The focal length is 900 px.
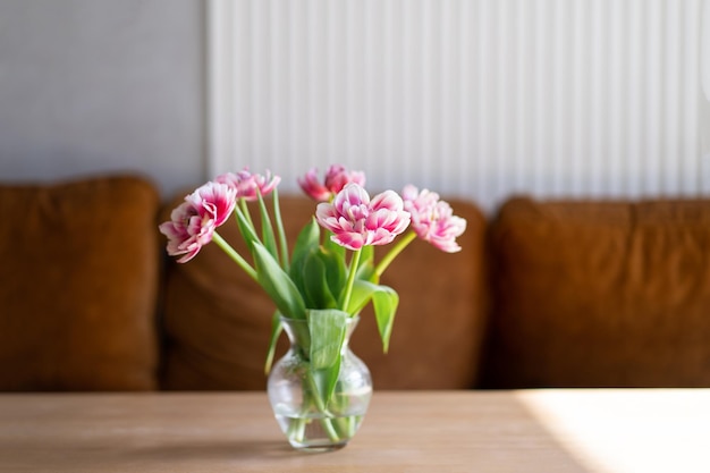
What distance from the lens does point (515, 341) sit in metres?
2.02

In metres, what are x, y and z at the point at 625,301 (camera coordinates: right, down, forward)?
(0.59, 0.14, 1.95)

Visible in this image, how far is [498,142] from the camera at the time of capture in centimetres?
228

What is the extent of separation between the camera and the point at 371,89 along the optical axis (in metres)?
2.28

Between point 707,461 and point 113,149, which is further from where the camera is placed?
point 113,149

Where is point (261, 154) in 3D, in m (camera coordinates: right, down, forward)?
(-0.24, -0.21, 2.30)

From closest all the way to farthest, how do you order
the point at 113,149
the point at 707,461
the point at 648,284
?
the point at 707,461
the point at 648,284
the point at 113,149

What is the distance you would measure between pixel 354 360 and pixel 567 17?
1.44m

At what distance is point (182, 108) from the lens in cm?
232

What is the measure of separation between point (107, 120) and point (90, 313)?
57 cm

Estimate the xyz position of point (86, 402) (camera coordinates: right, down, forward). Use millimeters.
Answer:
(-440, 271, 1476)

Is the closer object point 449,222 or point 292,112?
point 449,222

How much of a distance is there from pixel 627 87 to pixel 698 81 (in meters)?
0.17

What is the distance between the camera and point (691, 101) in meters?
2.26

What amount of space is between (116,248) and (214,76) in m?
0.53

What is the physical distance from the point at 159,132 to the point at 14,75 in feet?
1.33

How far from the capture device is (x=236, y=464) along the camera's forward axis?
1.08 meters

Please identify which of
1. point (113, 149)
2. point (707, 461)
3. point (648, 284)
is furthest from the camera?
point (113, 149)

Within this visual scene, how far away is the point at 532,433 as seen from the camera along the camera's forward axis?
1.22m

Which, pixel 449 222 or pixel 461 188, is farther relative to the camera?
pixel 461 188

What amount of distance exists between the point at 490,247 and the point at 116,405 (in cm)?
100

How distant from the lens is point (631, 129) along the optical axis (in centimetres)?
227

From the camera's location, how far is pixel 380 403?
1.44 metres
